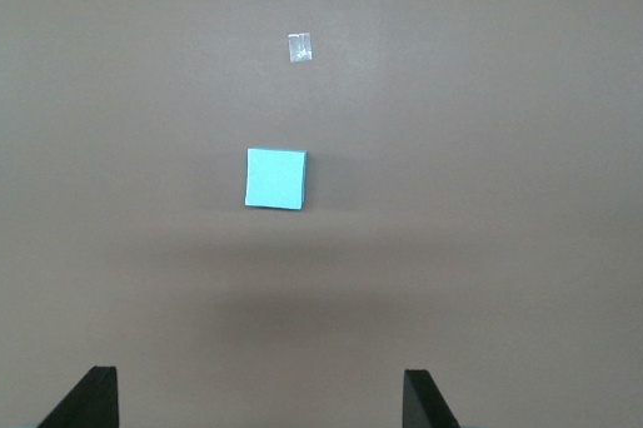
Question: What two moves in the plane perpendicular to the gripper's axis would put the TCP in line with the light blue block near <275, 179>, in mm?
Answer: Left: 8 mm, up: 48 mm.

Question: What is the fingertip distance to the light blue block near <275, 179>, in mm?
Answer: About 357 mm.

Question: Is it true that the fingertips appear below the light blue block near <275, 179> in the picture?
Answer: Yes.

